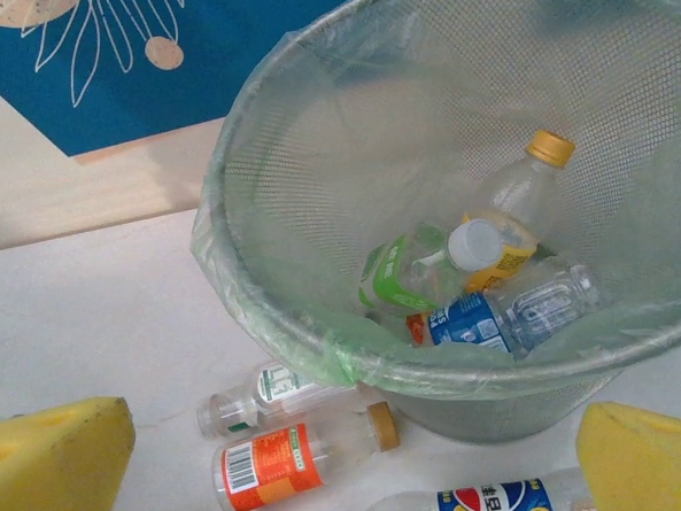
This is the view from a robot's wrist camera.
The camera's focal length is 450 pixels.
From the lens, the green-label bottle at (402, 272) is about 33.9 cm away.
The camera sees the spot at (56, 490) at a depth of 7.3 cm.
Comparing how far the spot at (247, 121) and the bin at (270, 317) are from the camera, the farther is the spot at (247, 121).
